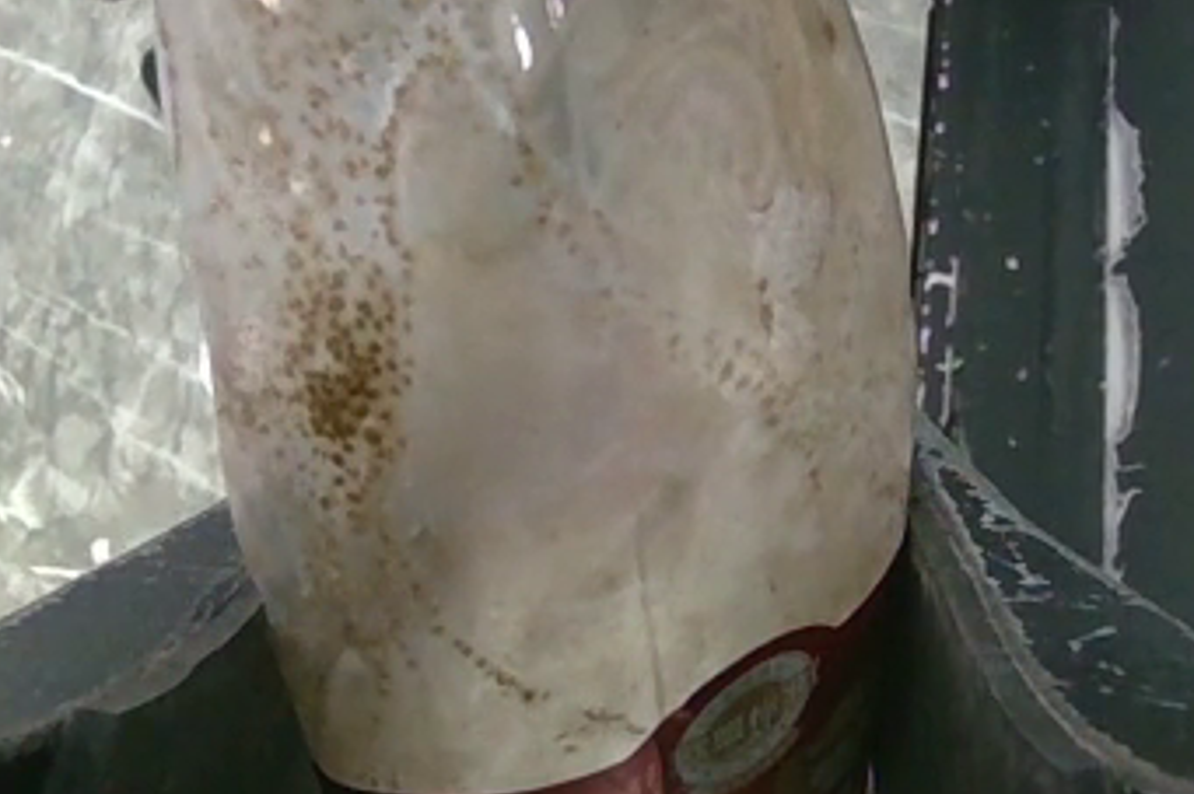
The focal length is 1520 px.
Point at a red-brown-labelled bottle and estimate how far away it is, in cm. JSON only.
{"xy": [544, 278], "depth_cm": 8.3}
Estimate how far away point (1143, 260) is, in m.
0.508
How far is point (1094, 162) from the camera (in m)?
0.529
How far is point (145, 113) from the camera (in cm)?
57.7
